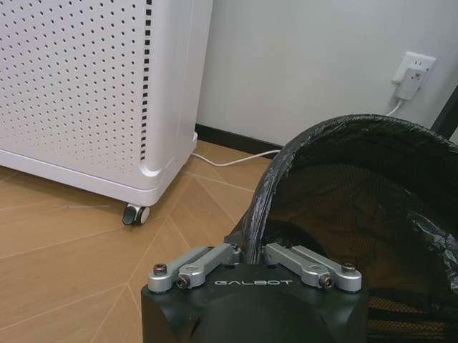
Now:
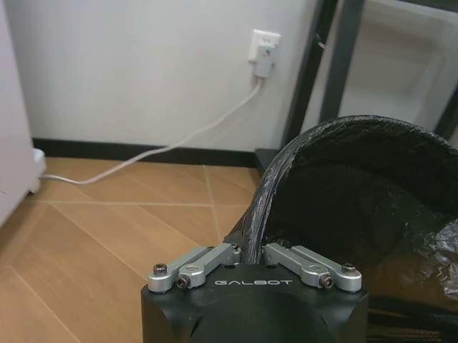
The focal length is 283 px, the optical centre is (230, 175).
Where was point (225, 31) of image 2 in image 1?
[376, 51]
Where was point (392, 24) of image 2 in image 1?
out of view
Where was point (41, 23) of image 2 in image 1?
[219, 32]
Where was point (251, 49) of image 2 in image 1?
[398, 71]
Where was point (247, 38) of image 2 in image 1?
[397, 60]
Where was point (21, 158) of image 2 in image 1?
[188, 136]
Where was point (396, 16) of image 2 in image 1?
out of view
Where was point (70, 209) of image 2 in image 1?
[208, 184]
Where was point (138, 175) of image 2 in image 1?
[261, 169]
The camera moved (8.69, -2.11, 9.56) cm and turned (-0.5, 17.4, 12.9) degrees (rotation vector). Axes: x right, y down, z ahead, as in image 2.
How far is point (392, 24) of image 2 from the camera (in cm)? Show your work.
Same point in image 1: out of view, so can't triangulate
Depth by eye ~ 85.1 cm
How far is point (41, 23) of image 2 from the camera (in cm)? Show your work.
Same point in image 1: (219, 32)
Lens distortion: small
With the camera's turn undone = (219, 32) rotated by (0.5, -17.4, -12.9) degrees = (94, 34)
Shift in x = 94 - 41 = 53 px
Pixels from centre = 94 - 230 = -136 px
Depth = (focal length * move right - pixels from centre * move ahead) / shift = (283 * 8.69 - (-136) * 9.56) / 53 = (2459.27 - (-1300.16)) / 53 = 3759.43 / 53 = 70.9 cm
